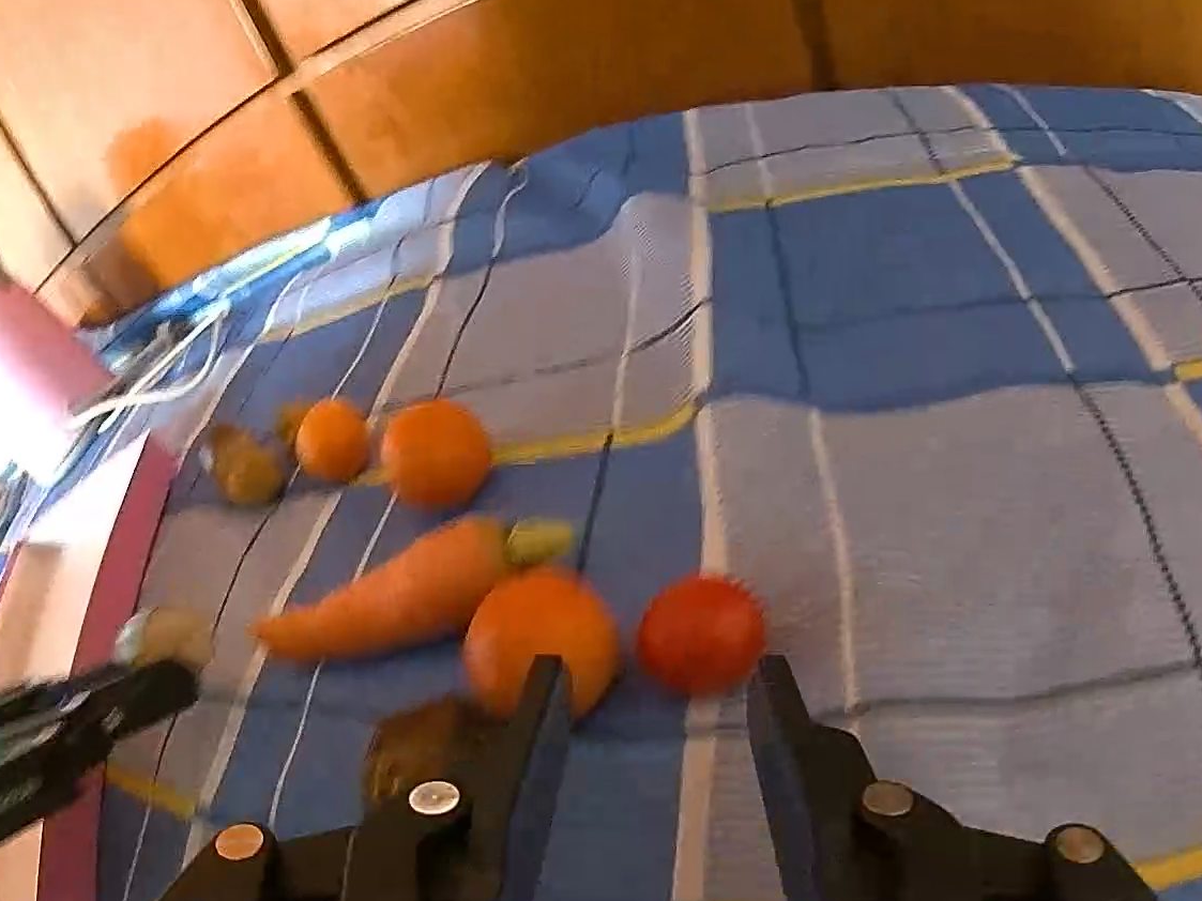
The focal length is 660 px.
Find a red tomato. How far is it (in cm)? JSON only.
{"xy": [702, 635], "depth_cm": 14.8}
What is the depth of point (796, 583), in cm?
16.4
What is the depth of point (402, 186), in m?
0.478
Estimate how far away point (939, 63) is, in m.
0.367
